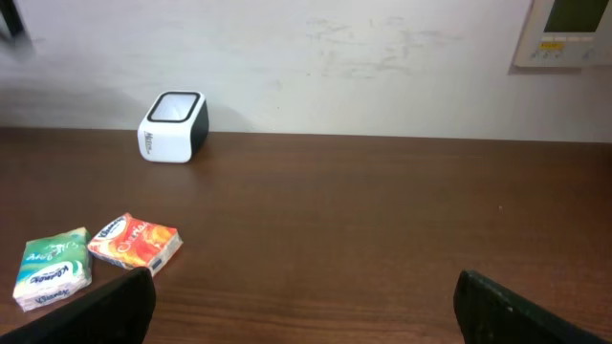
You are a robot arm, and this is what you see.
Q: If the robot turns its camera a little to the left, does the orange packet at <135, 243> move toward the middle of the view?
a) no
b) yes
A: b
Q: Would it be wrong to say the orange packet at <135, 243> is in the left half of the picture?
a) no
b) yes
A: a
